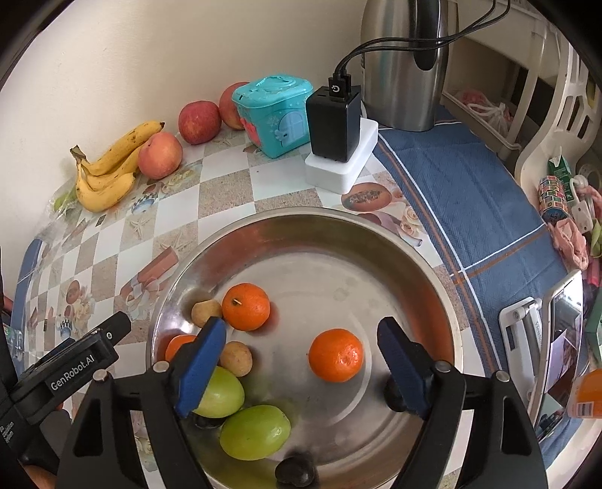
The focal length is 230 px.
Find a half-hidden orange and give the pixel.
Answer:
(179, 344)

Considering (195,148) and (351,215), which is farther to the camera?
(195,148)

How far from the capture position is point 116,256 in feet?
0.778

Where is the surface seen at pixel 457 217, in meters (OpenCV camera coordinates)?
(0.165, -0.044, 0.198)

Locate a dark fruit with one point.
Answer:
(294, 470)

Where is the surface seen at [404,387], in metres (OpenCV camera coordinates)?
(0.041, 0.050, 0.074)

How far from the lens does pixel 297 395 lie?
15.2 cm

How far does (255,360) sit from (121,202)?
1.112ft

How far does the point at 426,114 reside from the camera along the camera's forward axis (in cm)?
25.1

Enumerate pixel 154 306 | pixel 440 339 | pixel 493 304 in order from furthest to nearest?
pixel 154 306
pixel 493 304
pixel 440 339

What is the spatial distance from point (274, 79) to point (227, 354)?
0.292 meters

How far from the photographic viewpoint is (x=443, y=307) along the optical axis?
0.133m

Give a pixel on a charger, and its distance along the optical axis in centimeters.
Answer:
[333, 120], 16.7 centimeters

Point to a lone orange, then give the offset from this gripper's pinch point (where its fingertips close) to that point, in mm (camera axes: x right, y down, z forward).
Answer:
(336, 354), offset (21, 23, 4)

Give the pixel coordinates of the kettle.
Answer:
(406, 64)

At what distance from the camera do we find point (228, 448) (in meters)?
0.108

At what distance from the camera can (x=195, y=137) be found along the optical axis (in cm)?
29.6

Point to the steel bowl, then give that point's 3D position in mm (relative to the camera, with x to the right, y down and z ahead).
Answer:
[395, 256], at (72, -2, 162)

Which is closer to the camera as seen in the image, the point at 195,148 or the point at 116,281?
the point at 116,281

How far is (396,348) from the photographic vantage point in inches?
3.42

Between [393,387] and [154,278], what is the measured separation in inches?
9.70

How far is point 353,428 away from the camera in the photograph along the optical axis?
0.441 feet

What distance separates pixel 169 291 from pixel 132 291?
3.70 inches
